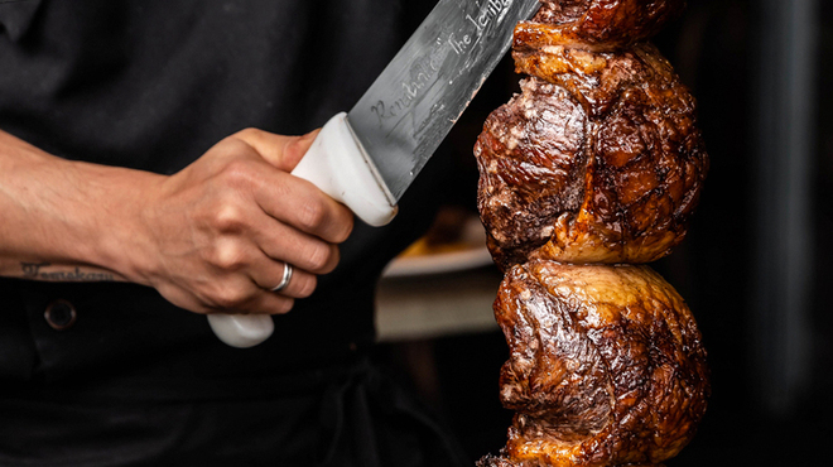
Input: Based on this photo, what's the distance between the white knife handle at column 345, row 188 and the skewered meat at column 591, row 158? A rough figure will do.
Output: The distance of the white knife handle at column 345, row 188 from the skewered meat at column 591, row 158 is about 6 in.
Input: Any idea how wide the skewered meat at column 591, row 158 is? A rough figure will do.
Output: In reality, the skewered meat at column 591, row 158 is 5 in wide.
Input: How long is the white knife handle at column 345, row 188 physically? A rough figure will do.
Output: The longest visible dimension of the white knife handle at column 345, row 188 is 5 in.
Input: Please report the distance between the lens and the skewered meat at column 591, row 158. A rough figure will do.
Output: The skewered meat at column 591, row 158 has a depth from the camera of 23 in.
